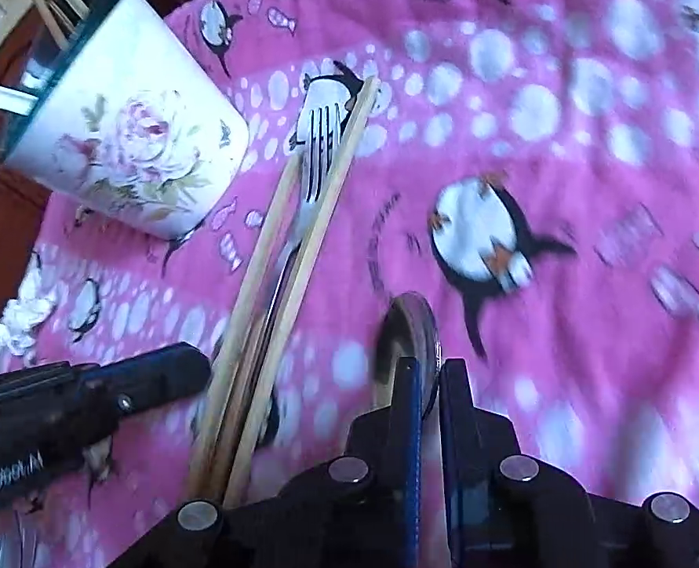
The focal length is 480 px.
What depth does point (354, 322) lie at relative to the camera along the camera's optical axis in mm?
168

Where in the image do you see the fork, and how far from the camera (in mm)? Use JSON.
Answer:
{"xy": [321, 142], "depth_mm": 218}

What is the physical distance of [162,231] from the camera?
0.266m

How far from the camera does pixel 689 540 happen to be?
0.052 metres

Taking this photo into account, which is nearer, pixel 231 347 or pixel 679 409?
pixel 679 409

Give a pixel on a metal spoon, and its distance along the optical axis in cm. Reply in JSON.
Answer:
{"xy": [411, 330], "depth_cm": 14.5}

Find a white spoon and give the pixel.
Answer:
(6, 100)

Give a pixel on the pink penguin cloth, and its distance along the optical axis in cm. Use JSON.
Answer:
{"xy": [650, 87], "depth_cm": 12.9}

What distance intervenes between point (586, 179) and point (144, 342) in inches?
8.94

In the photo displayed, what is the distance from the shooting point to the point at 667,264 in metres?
0.110

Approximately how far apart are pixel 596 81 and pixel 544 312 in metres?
0.086

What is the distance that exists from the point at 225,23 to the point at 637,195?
0.900 feet

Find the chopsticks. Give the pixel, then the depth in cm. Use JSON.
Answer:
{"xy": [249, 289], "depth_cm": 20.6}

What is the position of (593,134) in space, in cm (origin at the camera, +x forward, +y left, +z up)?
(13.9, -7.9, 4.9)

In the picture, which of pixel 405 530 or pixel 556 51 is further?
pixel 556 51

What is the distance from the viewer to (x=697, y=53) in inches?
4.57

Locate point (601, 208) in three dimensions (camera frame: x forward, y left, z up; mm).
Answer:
(129, -75, 22)

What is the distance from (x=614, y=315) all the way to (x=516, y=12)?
125 mm

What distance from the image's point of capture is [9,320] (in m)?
0.364

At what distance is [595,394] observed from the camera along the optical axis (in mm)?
110

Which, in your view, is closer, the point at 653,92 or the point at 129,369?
the point at 653,92

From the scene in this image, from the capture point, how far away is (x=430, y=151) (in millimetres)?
178
